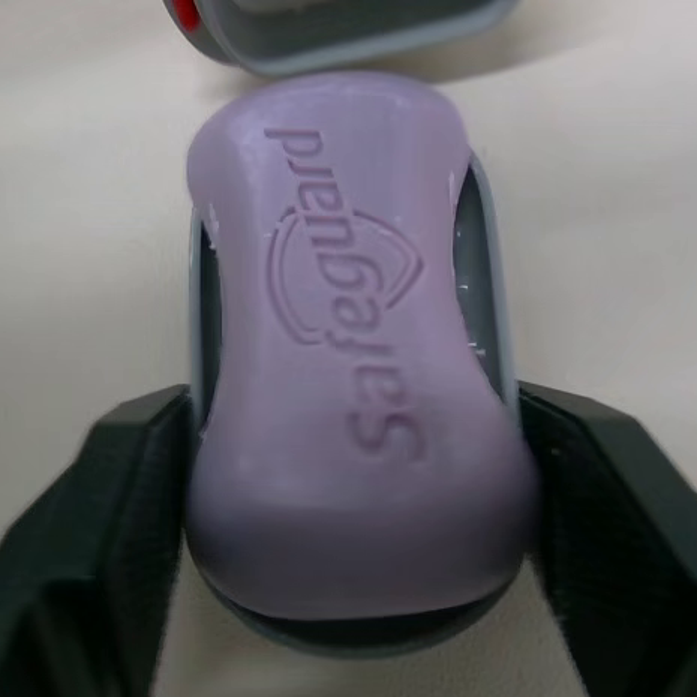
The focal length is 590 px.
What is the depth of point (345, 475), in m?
0.073
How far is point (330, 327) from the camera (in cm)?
8.0
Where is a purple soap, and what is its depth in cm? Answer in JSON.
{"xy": [366, 483], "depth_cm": 7.2}
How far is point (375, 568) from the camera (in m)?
0.072
